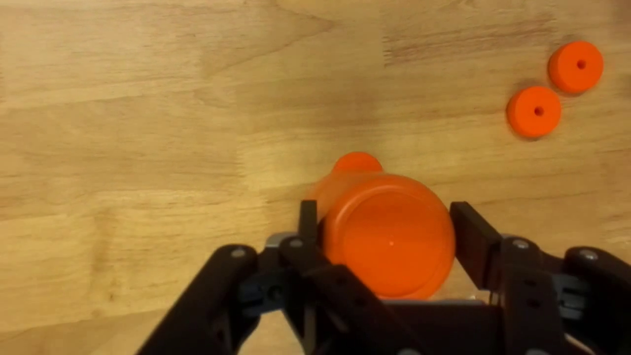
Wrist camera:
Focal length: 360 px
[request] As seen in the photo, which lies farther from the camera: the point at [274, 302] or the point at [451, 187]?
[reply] The point at [451, 187].
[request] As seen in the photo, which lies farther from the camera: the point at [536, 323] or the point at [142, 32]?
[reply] The point at [142, 32].
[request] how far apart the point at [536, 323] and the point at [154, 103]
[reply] 9.9 inches.
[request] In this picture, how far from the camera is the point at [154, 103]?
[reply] 10.0 inches.
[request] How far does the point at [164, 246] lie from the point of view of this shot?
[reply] 10.1 inches.
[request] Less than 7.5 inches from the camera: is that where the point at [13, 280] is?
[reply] No.
